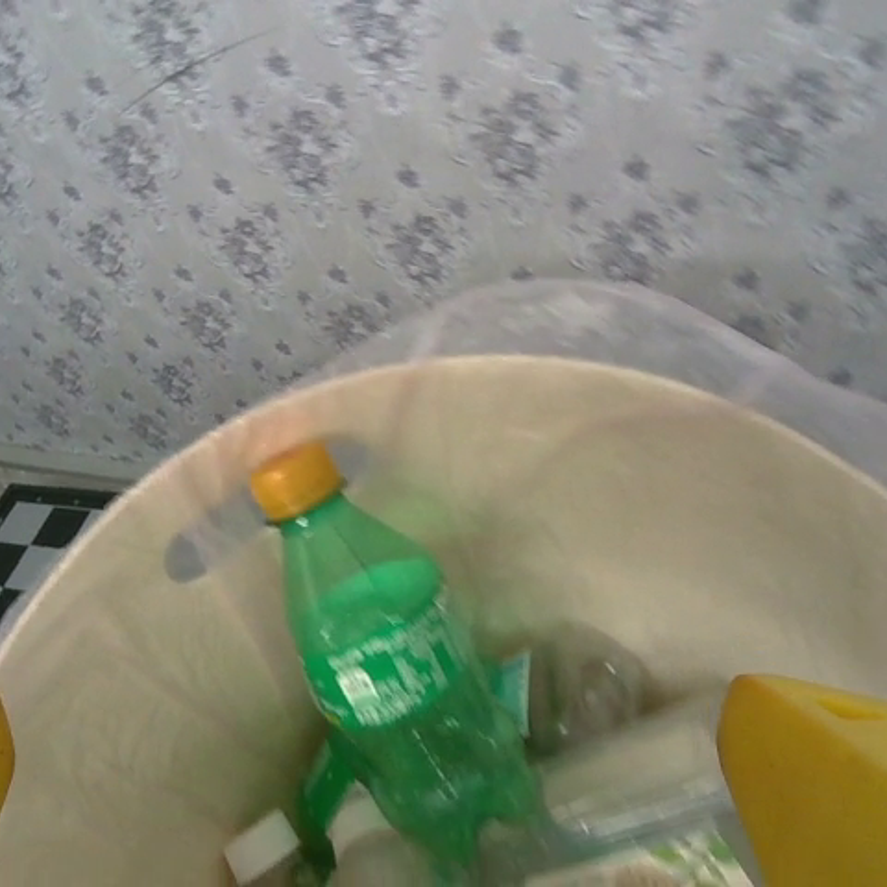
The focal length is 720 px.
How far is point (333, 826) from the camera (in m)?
0.309
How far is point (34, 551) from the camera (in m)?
0.587
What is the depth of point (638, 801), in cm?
25.2
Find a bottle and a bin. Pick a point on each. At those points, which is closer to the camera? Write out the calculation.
Bottle: pixel (394, 669), depth ≈ 23.9 cm
Bin: pixel (619, 499), depth ≈ 26.4 cm
Compare the depths: 23.9 < 26.4
Closer: bottle
